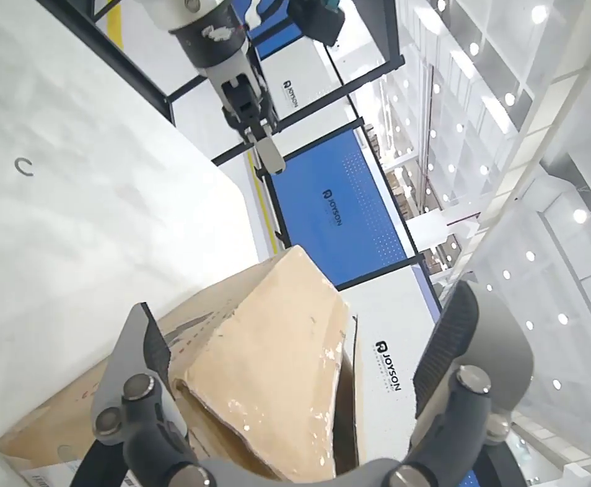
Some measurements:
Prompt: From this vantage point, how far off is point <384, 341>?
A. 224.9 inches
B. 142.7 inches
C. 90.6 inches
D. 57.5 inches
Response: C.

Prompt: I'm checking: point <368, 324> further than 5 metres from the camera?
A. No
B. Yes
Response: A.

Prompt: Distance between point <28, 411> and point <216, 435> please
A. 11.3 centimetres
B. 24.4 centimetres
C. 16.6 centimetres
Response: C.

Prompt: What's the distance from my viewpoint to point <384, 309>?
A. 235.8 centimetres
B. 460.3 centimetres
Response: A.

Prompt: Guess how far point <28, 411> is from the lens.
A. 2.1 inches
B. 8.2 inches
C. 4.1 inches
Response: B.

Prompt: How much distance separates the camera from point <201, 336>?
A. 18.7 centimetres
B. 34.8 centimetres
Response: A.

